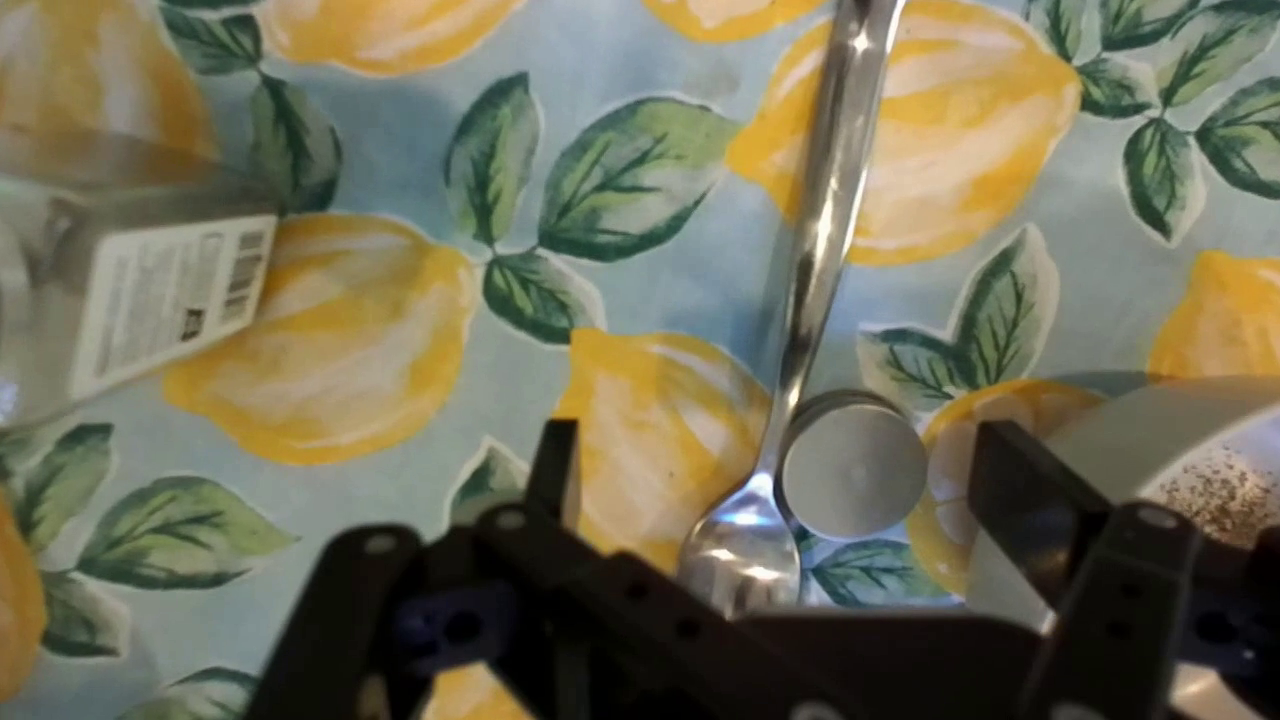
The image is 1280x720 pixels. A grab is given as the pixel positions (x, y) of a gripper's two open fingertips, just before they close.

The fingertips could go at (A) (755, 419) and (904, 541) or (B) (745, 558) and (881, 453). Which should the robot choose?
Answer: A

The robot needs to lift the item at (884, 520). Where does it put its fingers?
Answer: [[689, 597], [915, 392]]

